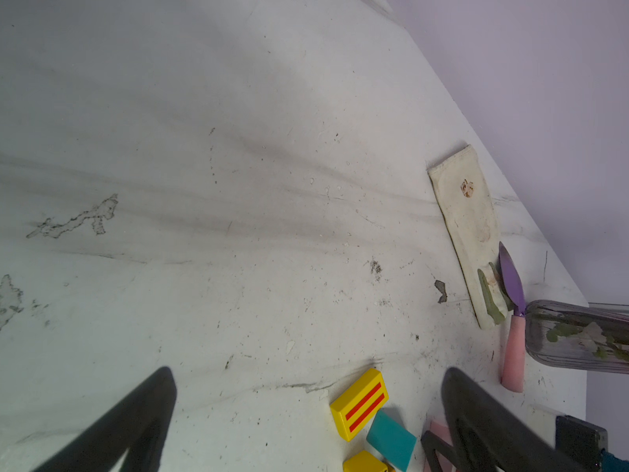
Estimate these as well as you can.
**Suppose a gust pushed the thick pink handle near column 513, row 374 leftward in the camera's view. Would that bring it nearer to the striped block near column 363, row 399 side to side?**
yes

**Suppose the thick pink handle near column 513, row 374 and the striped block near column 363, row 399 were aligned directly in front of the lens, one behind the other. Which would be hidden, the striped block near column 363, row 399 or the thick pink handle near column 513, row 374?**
the thick pink handle

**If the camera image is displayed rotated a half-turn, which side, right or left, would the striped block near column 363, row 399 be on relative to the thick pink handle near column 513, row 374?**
right

